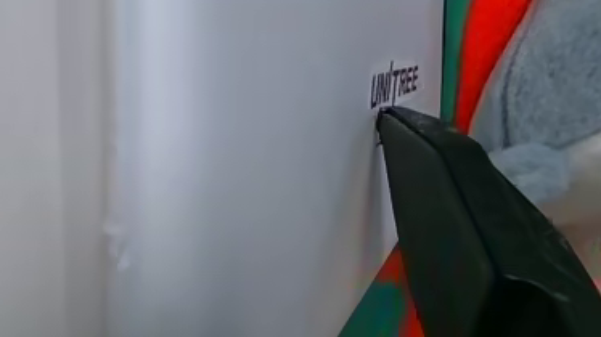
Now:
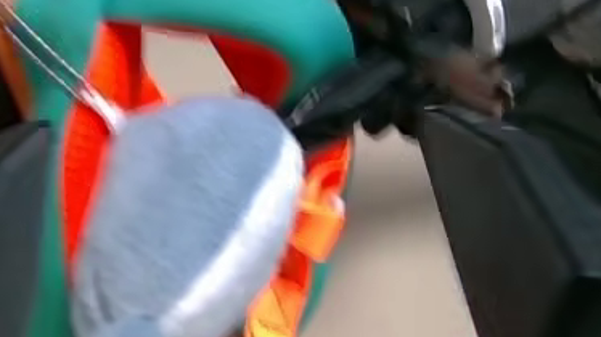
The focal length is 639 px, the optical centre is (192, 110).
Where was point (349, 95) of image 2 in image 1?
out of view
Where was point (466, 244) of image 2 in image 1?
on the gripper
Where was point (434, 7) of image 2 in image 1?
out of view
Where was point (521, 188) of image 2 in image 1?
on the gripper
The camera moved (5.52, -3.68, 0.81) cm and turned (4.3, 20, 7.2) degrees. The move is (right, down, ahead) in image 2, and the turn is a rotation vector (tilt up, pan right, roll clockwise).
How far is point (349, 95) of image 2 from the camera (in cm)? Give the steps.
Match in image 1: out of view, so can't triangulate
Depth by eye ≈ 24.7 cm
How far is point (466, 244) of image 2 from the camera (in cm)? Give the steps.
Match in image 1: it moves with the camera, so can't triangulate
Depth by eye ≈ 10.9 cm
